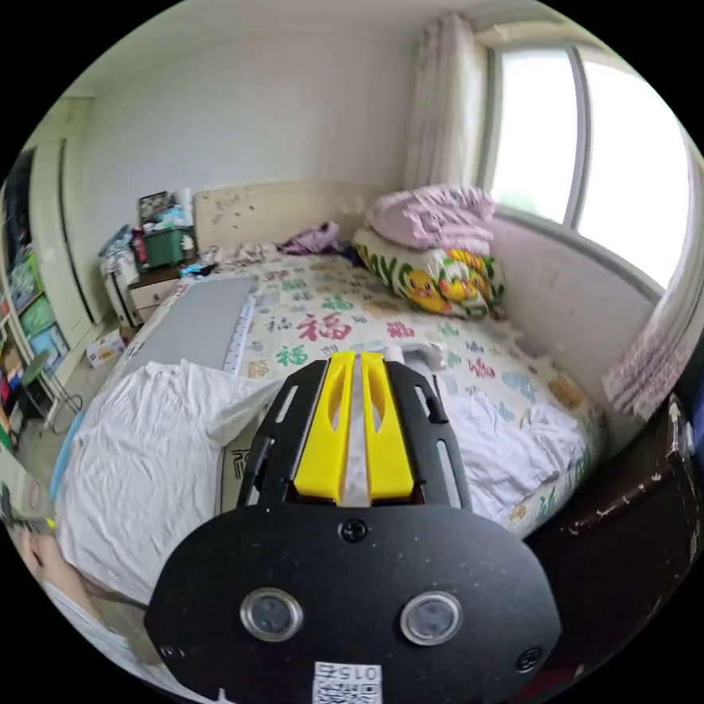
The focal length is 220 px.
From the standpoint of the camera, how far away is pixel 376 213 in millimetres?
1249

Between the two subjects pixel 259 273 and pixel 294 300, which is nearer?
pixel 294 300

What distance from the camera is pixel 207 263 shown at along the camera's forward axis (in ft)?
5.119

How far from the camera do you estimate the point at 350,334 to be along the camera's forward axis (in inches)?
36.55

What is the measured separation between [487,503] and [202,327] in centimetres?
125.7

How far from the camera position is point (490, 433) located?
535 mm

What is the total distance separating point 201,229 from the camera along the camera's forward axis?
1.735 metres

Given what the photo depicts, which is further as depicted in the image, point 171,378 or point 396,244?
point 396,244

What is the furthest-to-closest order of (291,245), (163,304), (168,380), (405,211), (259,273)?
1. (291,245)
2. (259,273)
3. (163,304)
4. (405,211)
5. (168,380)

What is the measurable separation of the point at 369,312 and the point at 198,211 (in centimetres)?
206.6

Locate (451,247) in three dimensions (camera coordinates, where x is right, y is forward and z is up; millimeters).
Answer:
(482, 959, 516)

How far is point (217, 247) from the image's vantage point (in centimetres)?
165.2

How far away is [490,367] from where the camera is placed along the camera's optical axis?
0.816 m

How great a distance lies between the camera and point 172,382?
2.042 feet

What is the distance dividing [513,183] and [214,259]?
2380 millimetres

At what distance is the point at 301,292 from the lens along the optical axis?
1.258 m

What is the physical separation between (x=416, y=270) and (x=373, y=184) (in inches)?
66.24

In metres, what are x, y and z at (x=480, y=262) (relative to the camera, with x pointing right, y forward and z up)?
(0.687, 1.025, 0.487)

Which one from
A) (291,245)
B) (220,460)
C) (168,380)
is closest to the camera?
(220,460)

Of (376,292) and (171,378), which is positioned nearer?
(171,378)

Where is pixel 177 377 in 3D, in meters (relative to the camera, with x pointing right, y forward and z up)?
(-0.613, 0.640, -0.086)

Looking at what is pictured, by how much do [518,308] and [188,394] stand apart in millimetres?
1636

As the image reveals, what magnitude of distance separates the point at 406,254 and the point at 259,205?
1.675 meters
